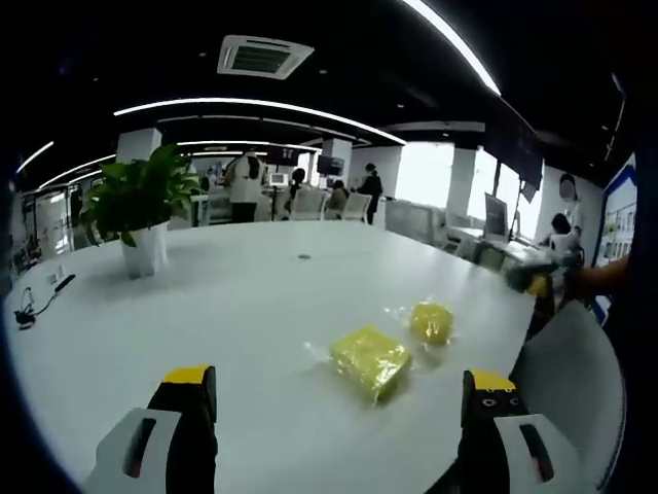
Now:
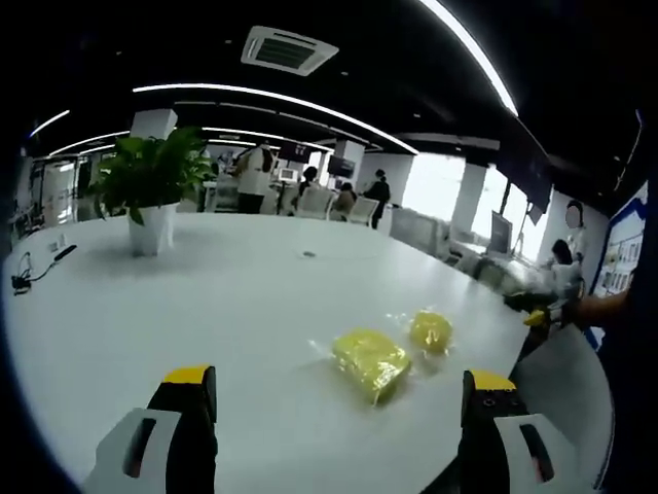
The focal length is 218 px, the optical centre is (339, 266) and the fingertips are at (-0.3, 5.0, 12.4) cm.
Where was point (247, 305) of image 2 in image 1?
[243, 313]
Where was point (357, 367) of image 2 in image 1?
[354, 366]
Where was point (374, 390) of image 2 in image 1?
[374, 389]
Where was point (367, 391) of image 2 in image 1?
[367, 391]
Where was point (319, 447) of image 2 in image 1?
[320, 450]
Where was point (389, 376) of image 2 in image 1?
[388, 374]
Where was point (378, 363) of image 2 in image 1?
[377, 362]
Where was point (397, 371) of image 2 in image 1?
[396, 367]
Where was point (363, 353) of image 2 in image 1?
[360, 351]
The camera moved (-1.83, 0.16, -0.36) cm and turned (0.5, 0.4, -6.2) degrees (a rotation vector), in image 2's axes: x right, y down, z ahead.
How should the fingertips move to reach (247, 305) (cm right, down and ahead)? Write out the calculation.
Same point in image 1: (243, 313)
Lens distortion: too large to triangulate
Depth by eye ≈ 34.4 cm
Right of the camera ≈ -15.7 cm
Down from the camera ≈ 6.6 cm
Offset = (right, down, depth) − fingertips = (-15.7, 6.6, 34.4) − (-0.3, 5.0, 12.4) = (-15.4, 1.6, 22.0) cm
Between the fingers? no
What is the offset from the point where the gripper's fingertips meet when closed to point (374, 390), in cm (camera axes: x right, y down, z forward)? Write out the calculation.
Same point in image 1: (374, 389)
Lens distortion: too large to triangulate
Depth by eye ≈ 20.8 cm
Right of the camera ≈ 3.8 cm
Down from the camera ≈ 13.5 cm
Offset = (right, down, depth) − fingertips = (3.8, 13.5, 20.8) − (-0.3, 5.0, 12.4) = (4.1, 8.5, 8.4) cm
Between the fingers? no
